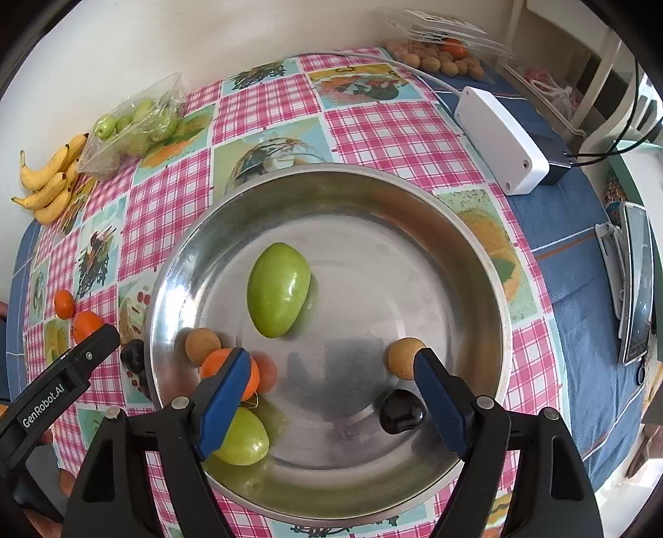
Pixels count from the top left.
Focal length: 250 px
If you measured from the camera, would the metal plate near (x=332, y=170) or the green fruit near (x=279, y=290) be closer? green fruit
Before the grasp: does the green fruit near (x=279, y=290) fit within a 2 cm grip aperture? no
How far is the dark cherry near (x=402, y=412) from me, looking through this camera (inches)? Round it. 5
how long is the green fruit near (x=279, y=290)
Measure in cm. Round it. 5
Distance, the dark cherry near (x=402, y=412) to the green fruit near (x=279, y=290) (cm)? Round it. 10
